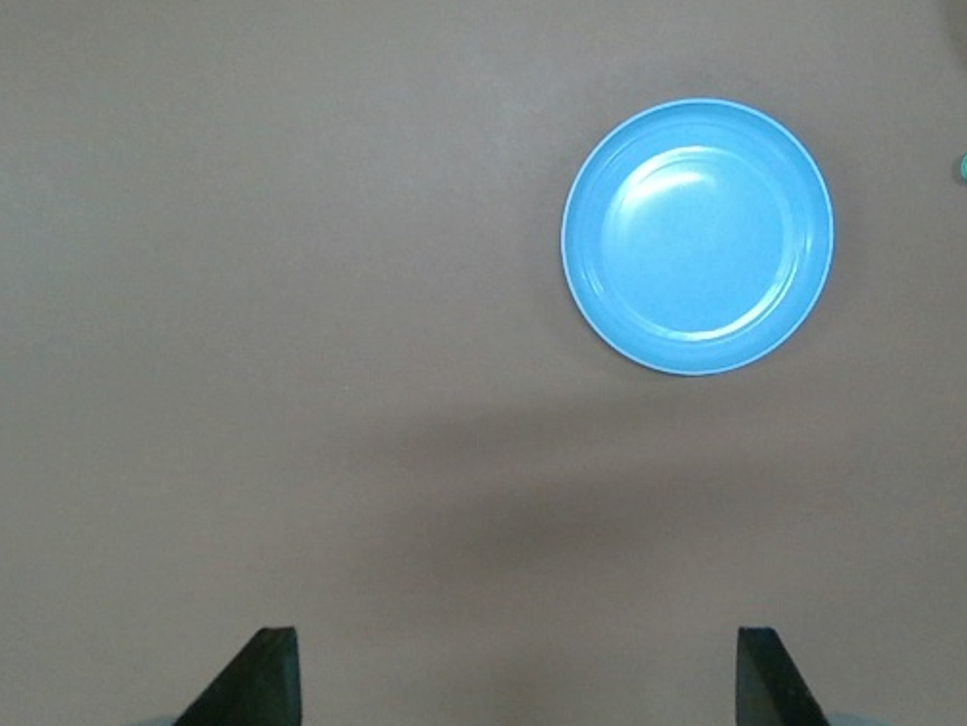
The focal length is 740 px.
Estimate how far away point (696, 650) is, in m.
0.61
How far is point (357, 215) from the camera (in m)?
0.55
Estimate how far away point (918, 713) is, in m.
0.62
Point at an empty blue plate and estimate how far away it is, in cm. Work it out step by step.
Position in the image: (696, 238)
Edges: (598, 336), (796, 138)
Size in the image = sqrt((796 - 598)^2 + (336 - 138)^2) = 280 px
True size ≈ 19.9 cm
Depth = focal length * true size / size in the image = 740 * 19.9 / 280 = 52.6 cm
